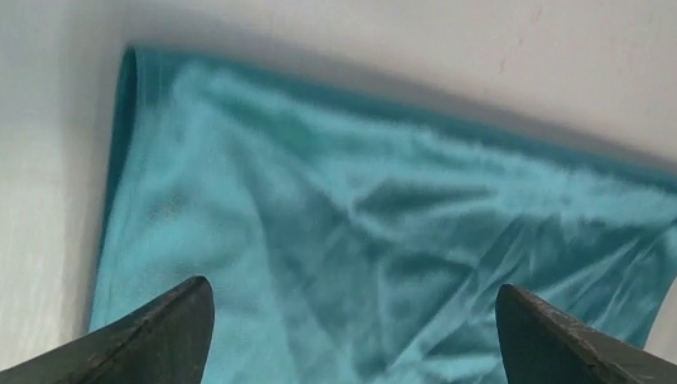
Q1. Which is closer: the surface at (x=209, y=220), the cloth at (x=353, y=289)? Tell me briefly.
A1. I'd say the surface at (x=209, y=220).

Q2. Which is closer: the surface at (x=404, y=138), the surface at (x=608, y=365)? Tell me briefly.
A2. I'd say the surface at (x=608, y=365).

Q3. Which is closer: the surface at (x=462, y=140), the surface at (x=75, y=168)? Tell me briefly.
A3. I'd say the surface at (x=75, y=168).

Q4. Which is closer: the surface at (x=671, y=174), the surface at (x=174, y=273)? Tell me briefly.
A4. I'd say the surface at (x=174, y=273).

